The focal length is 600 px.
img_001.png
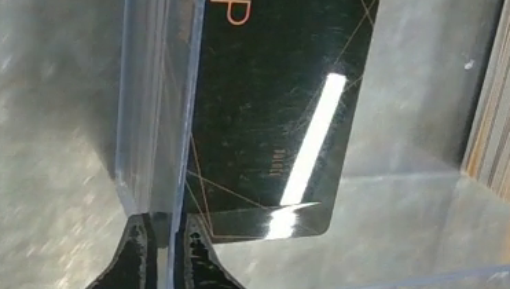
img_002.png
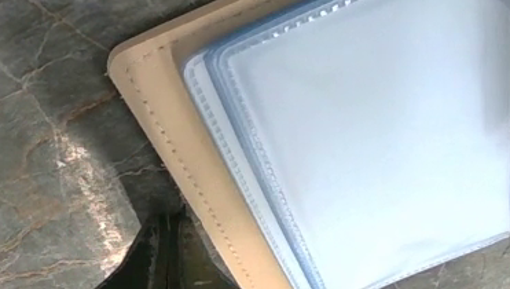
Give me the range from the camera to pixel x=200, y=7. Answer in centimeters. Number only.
10.8
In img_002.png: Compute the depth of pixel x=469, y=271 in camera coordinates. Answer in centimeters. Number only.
20.0
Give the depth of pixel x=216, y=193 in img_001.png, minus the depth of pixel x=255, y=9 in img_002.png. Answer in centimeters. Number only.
4.6
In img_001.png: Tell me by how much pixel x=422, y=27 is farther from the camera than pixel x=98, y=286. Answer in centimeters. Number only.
11.6
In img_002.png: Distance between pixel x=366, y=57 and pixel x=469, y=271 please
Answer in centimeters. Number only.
11.1
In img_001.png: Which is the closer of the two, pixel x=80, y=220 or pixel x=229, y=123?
pixel x=229, y=123
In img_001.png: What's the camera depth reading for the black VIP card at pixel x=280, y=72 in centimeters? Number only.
15.1
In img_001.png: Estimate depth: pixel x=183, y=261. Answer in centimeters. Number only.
10.9
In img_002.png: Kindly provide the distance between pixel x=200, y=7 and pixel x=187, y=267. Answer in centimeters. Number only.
4.7
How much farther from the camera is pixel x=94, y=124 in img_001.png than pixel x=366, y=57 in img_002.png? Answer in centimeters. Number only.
5.7
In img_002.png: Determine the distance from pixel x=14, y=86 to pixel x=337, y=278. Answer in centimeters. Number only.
9.6
